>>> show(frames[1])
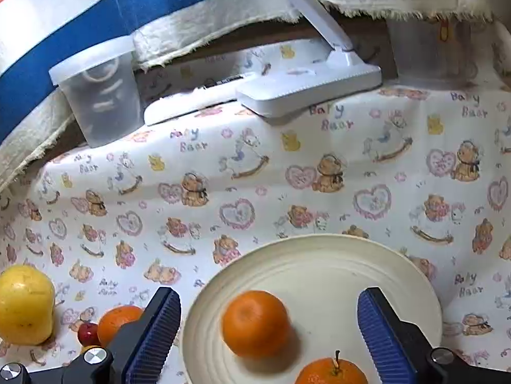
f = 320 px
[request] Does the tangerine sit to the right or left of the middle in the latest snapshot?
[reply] left
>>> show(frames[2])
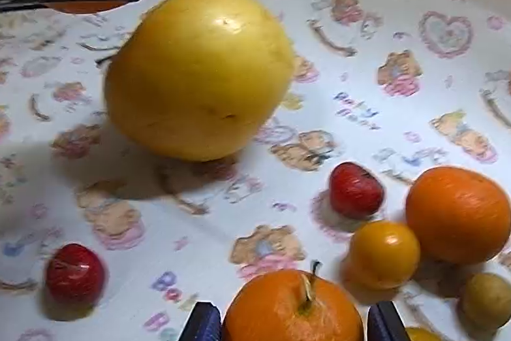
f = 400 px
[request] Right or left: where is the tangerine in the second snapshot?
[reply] right
